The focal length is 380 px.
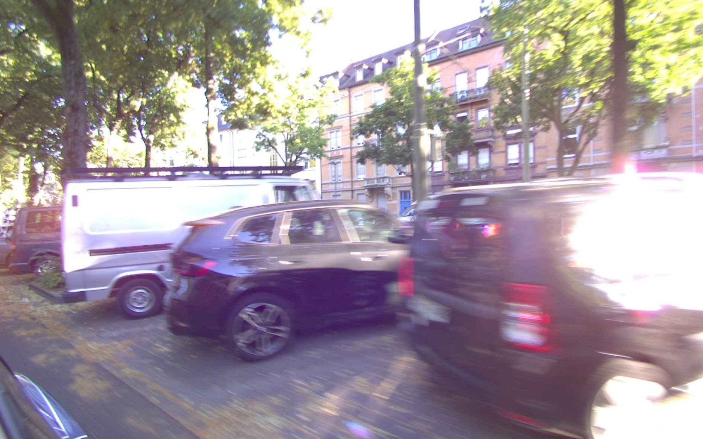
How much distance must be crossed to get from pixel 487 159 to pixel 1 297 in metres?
32.9

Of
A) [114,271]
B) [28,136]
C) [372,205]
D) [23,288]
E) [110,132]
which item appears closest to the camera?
[372,205]

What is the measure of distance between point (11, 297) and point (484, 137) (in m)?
32.9

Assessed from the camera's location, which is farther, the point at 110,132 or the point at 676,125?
the point at 676,125

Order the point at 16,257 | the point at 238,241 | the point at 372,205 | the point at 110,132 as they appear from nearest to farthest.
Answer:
the point at 238,241
the point at 372,205
the point at 16,257
the point at 110,132

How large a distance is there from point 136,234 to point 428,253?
4.60 meters

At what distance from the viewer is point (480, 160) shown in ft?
111

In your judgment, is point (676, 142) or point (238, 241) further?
point (676, 142)

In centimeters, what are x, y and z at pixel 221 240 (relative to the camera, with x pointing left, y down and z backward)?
(132, 20, -378)

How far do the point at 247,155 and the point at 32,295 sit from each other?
1846 inches

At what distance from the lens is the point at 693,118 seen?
2515 centimetres

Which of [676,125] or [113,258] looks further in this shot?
[676,125]

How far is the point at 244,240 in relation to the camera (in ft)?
12.5

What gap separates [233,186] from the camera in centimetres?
619

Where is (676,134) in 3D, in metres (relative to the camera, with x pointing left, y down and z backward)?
(-21.92, -5.55, -25.59)

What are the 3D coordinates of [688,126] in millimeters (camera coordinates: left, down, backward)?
(-22411, -5972, -25214)

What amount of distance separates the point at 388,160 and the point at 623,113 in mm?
15833

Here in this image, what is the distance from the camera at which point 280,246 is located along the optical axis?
13.1ft

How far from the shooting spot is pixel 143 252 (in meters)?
5.62

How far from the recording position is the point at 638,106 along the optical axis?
6402 mm

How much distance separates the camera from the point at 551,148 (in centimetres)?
3032

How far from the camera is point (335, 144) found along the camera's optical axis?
43660mm

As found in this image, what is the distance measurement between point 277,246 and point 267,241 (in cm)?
13
